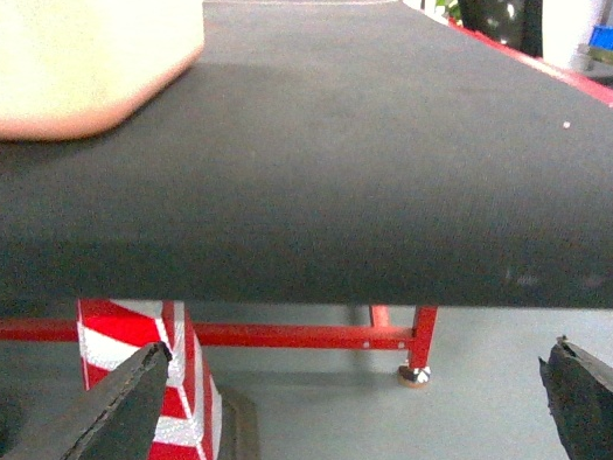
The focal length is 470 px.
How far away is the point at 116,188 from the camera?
244mm

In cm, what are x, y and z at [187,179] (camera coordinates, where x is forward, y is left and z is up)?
(24.1, 6.1, 2.6)

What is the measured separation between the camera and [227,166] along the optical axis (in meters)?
0.252

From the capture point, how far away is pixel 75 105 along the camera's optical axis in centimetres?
26.2

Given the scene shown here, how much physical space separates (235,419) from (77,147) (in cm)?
88.1

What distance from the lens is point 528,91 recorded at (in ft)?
1.484

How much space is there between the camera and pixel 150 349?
0.098m

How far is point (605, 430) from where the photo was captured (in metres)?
0.079

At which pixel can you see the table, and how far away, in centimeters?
[397, 193], 26.7 centimeters

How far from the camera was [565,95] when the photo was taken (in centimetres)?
44.7

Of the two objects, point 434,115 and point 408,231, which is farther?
point 434,115

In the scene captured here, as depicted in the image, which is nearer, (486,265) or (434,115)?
(486,265)

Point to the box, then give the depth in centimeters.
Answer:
(60,41), 23.9 centimeters

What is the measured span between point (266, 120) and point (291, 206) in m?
0.093

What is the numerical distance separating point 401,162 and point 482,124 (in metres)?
0.109

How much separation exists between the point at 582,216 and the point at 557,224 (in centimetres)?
1.6

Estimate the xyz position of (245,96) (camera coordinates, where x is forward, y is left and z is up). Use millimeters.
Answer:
(386, 49, 108)

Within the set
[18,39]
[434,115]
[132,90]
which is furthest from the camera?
[434,115]

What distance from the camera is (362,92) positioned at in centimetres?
40.6
